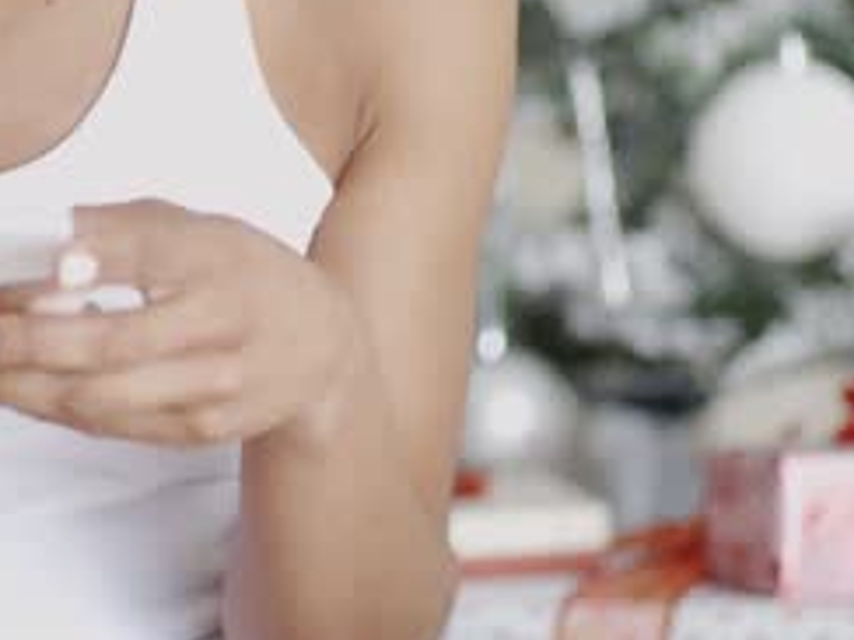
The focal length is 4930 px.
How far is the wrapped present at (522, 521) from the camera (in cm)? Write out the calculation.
Edges: (450, 525), (612, 512)
Real span ≈ 10.7 cm
Apparent span = √((612 - 450)² + (525 - 512)²) = 163 px
Depth = focal length · real span / apparent span = 4930 · 10.7 / 163 = 323.6 cm
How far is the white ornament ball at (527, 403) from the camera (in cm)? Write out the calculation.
Edges: (512, 348), (512, 472)
Real span ≈ 10.1 cm
Apparent span = 472 - 348 = 124 px
Depth = focal length · real span / apparent span = 4930 · 10.1 / 124 = 401.6 cm
